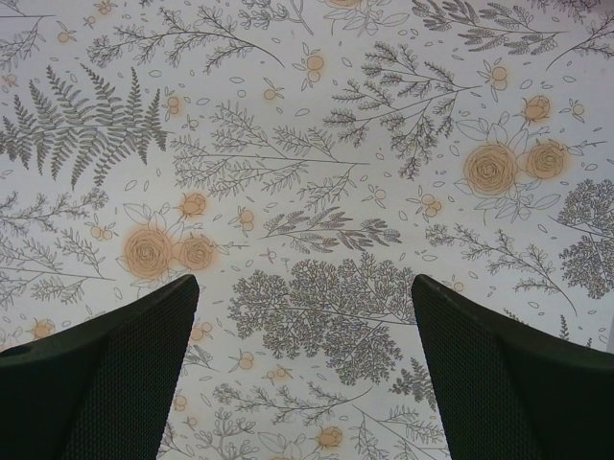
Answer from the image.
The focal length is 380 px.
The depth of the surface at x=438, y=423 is 301 mm.
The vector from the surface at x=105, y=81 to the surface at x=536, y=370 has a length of 347 mm.
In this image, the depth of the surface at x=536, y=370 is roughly 68 mm.
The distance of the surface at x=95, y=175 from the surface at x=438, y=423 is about 345 mm.
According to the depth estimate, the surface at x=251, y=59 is 293 mm from the camera.
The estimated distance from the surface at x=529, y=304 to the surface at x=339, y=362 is 155 mm.
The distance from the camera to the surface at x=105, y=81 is 303 mm.
